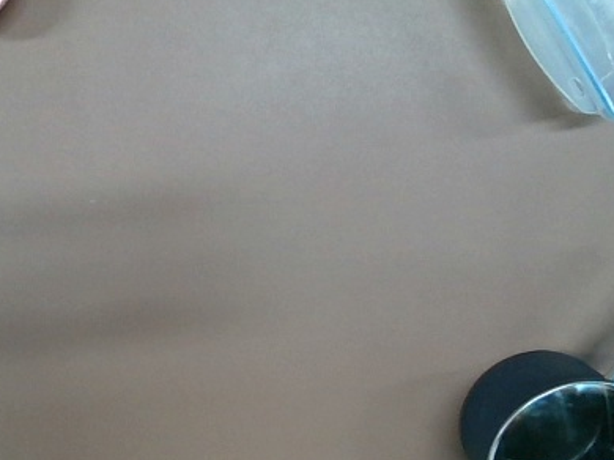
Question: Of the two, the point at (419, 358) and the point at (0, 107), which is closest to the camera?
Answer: It's the point at (0, 107).

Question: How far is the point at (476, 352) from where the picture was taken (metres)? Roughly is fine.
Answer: The camera is 0.64 meters from the point at (476, 352).

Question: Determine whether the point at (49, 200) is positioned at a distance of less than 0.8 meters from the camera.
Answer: Yes.

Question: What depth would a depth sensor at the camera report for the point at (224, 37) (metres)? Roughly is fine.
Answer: Somewhere near 0.55 meters.

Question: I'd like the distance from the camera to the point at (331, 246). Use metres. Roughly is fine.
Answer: 0.60 meters, roughly.

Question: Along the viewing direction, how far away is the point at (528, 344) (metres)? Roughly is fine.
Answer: About 0.64 meters from the camera.

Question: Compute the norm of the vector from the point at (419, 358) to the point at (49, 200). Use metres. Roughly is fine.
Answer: It's about 0.40 meters.

